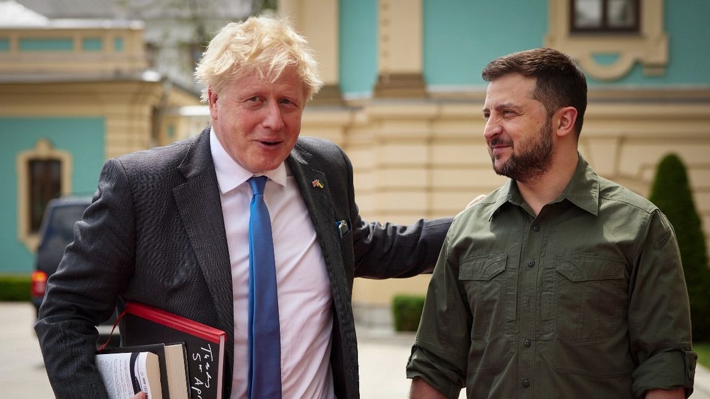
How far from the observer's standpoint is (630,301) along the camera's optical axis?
286 cm

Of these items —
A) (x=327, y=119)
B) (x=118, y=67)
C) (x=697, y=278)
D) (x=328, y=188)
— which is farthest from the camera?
(x=118, y=67)

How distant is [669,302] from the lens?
2.78 m

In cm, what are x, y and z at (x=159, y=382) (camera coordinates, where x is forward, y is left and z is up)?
(272, 58, -54)

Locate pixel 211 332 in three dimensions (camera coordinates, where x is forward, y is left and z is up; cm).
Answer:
(274, 43, -40)

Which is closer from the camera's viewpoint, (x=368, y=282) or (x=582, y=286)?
(x=582, y=286)

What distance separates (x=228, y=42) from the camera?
9.42 ft

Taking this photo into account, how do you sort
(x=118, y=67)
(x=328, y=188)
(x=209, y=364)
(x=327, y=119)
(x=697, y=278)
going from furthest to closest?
1. (x=118, y=67)
2. (x=327, y=119)
3. (x=697, y=278)
4. (x=328, y=188)
5. (x=209, y=364)

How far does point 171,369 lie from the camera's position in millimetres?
2729

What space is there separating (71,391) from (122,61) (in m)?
20.7

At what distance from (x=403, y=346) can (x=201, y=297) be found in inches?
377

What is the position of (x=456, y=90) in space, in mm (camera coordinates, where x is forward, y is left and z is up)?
(13898, -1533, 1654)

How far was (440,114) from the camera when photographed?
1377cm

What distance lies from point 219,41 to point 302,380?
1124mm

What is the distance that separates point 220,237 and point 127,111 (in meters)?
20.3

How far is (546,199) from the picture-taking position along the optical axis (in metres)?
3.08

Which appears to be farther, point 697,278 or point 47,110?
point 47,110

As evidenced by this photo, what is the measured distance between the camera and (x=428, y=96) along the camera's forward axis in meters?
13.9

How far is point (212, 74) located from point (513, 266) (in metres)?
1.15

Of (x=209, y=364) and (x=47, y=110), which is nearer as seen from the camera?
(x=209, y=364)

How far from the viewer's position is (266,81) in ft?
9.34

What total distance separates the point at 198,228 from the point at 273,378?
1.73 ft

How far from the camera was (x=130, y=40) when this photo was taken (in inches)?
890
